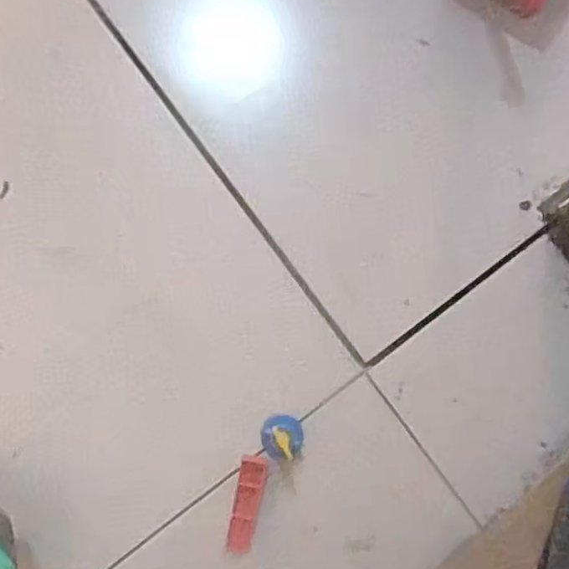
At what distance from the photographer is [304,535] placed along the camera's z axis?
19.26 inches

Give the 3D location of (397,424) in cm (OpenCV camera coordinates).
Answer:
(9.3, 11.4, 50.1)

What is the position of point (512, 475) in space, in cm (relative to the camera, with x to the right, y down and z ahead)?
(18.1, 15.2, 48.4)

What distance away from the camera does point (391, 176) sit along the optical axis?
1.734 ft

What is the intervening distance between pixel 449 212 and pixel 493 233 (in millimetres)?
42

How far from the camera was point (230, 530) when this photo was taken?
0.485 metres

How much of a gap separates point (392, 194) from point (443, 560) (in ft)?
0.977

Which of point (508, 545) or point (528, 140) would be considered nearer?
point (508, 545)

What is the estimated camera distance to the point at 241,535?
1.595 ft

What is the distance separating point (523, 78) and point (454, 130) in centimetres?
8.0

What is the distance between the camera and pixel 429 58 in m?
0.541

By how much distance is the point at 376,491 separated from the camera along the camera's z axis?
49.4cm

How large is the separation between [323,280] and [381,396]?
107 millimetres

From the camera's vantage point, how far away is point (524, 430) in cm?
49.2

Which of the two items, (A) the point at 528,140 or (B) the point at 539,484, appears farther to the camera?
(A) the point at 528,140

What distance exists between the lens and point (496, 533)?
476mm

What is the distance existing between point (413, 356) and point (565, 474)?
148mm

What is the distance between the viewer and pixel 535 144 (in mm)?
536

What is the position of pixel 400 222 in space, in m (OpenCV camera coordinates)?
(0.099, -0.053, 0.517)

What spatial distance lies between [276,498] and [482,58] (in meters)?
0.416
